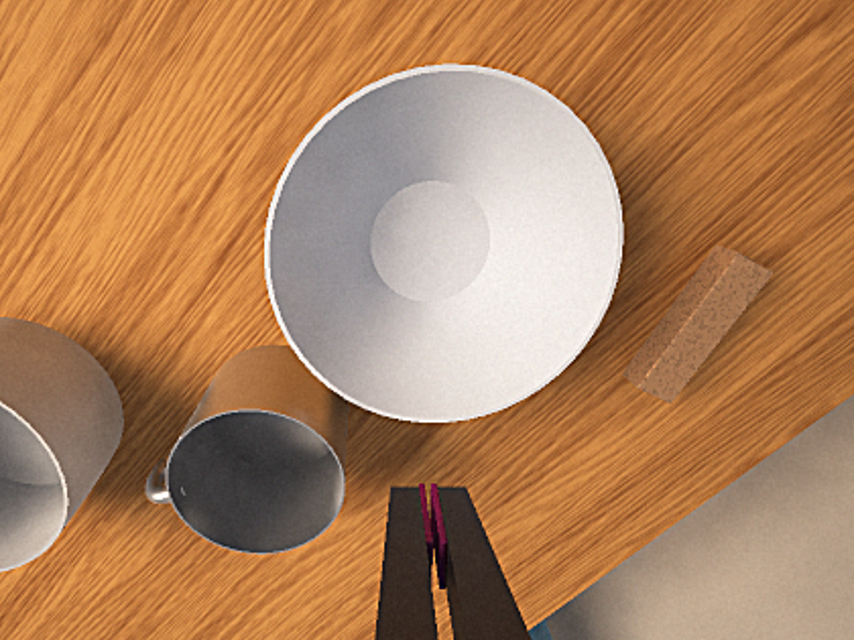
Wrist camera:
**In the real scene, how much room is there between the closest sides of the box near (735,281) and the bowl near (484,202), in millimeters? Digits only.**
79

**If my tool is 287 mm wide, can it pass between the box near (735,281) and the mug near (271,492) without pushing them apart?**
no

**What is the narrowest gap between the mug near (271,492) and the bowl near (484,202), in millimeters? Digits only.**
13

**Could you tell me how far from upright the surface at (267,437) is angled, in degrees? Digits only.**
90

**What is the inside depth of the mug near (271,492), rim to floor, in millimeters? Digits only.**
79

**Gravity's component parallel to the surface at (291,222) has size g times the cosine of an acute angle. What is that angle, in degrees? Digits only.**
39

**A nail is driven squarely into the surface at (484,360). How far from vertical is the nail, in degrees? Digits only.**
49

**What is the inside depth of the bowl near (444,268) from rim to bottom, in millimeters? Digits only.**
58

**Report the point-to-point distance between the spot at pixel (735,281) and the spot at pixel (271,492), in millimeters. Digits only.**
312

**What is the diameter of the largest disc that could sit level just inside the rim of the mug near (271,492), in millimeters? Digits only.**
92

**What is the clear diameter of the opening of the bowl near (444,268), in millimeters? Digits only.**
172

